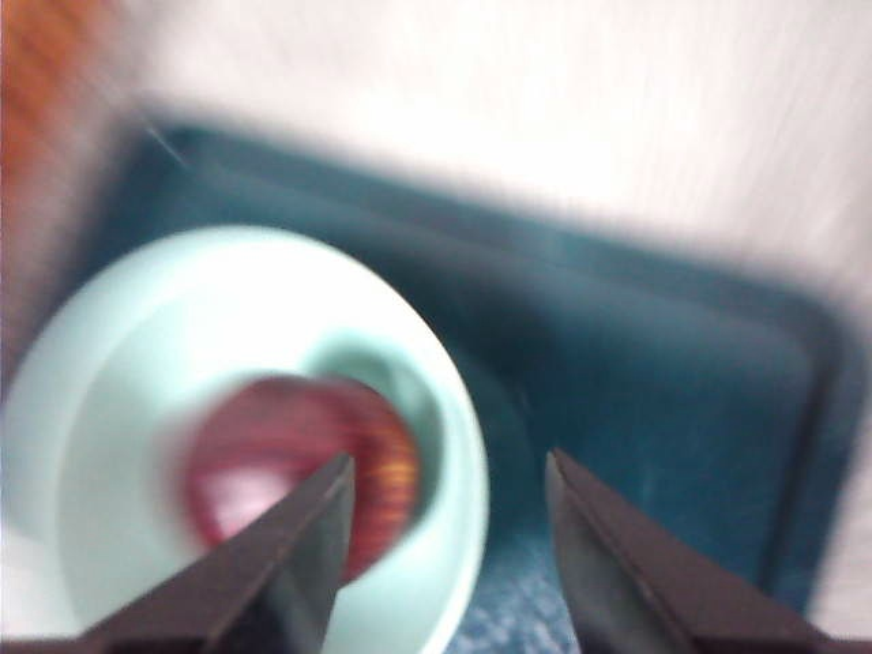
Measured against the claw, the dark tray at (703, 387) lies right.
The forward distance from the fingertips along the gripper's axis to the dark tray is 5.6 cm.
